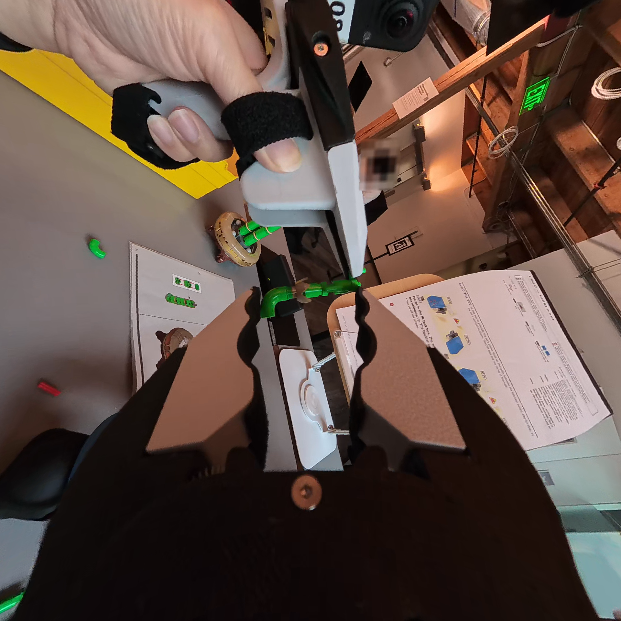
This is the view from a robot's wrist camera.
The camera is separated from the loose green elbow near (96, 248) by 11.1 inches.
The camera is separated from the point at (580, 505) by 124.8 inches.
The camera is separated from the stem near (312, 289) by 5.8 inches.
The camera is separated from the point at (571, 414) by 15.6 inches.
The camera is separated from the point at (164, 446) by 2.4 inches.
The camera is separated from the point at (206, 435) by 2.5 inches.
